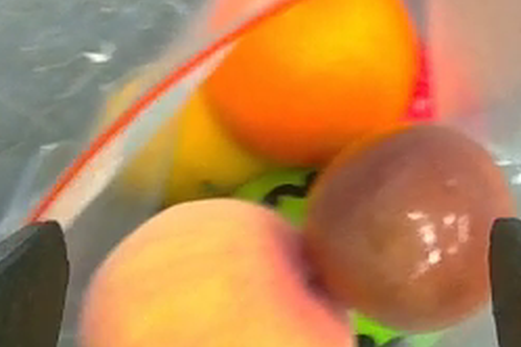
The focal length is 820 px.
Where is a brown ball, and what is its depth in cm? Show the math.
Location: (406, 205)
Endpoints: (377, 320), (434, 125)
Size in the image = sqrt((434 - 377)^2 + (320 - 125)^2) = 203 px
Actual size: about 5.5 cm
Distance = focal length * actual size / size in the image = 820 * 5.5 / 203 = 22.2 cm
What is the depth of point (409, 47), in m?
0.284
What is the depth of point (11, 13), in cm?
38.1
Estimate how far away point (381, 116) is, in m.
0.281
